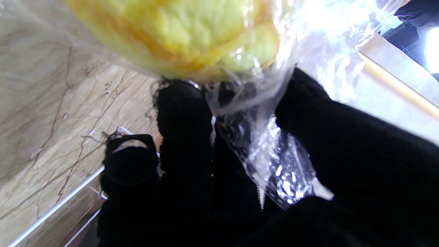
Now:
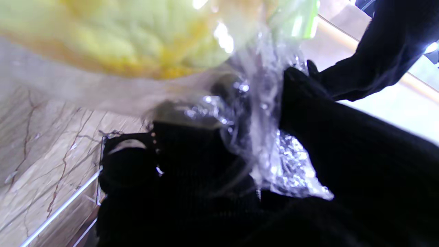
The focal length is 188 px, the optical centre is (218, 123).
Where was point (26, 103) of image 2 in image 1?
[63, 83]
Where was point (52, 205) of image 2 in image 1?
[64, 189]
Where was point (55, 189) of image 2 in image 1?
[69, 173]
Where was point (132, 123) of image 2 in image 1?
[144, 117]
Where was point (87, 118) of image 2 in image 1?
[109, 105]
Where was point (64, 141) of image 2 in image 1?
[86, 125]
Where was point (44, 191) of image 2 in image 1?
[60, 173]
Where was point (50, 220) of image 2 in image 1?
[59, 205]
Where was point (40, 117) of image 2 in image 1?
[71, 98]
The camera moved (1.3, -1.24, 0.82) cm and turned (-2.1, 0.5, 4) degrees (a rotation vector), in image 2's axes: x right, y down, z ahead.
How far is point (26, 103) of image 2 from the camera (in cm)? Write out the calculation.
In image 1: (63, 83)
Lens distortion: too large to triangulate
Depth ≈ 11.8 cm
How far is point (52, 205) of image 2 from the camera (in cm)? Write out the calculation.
In image 1: (64, 189)
Lens distortion: small
Corrected for the turn = (64, 189) rotated by (2.1, -0.5, -4) degrees = (68, 192)
Disparity in x = 68 - 52 = 16 px
Pixels from centre = 68 - 218 = -150 px
Depth = (focal length · move right - pixels from centre · move ahead) / disparity = (188 · 1.3 - (-150) · 0.82) / 16 = (244.4 - (-123)) / 16 = 367.4 / 16 = 23.0 cm
